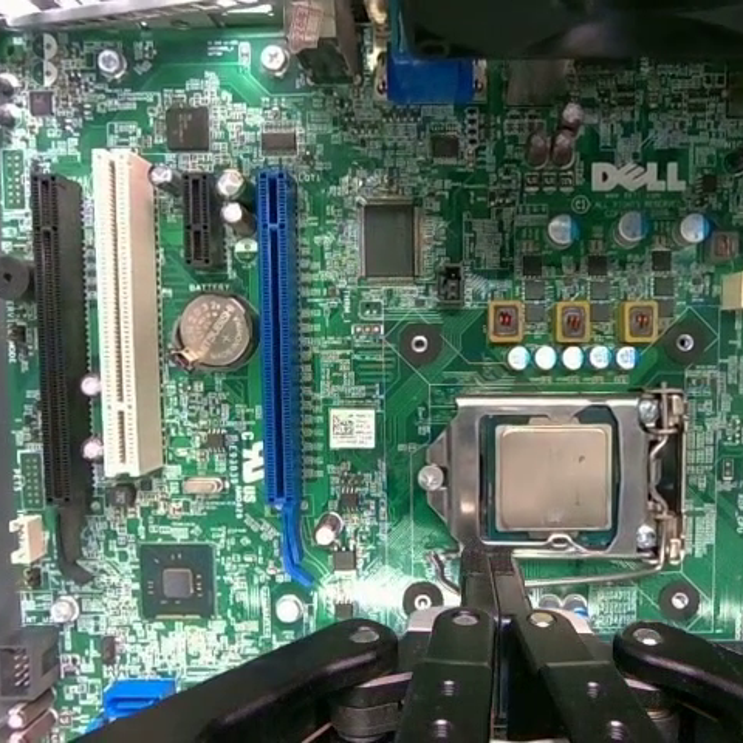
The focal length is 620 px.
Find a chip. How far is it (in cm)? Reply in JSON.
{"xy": [186, 123], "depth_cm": 17.1}
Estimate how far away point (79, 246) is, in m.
0.168
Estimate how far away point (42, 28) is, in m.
0.167
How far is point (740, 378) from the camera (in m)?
0.175
